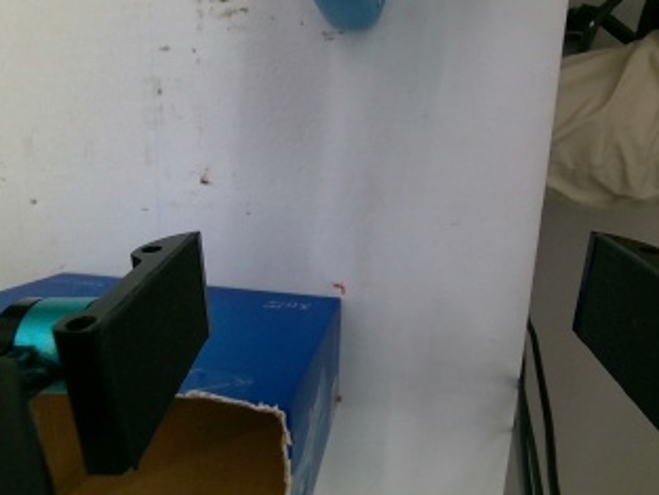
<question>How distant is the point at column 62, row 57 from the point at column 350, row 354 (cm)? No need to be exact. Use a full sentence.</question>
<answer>Measured in 3D, the distance from the point at column 350, row 354 to the point at column 62, row 57 is 33 cm.</answer>
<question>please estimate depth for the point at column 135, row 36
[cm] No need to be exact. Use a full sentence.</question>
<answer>The image puts the point at column 135, row 36 at a depth of 35 cm.</answer>
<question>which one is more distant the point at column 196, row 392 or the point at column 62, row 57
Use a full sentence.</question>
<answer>Looking at the point at column 196, row 392 and the point at column 62, row 57, the one further back is the point at column 62, row 57.</answer>
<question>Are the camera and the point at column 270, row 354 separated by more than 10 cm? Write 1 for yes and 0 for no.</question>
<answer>1</answer>
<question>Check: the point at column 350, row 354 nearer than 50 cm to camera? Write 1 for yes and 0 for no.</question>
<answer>1</answer>
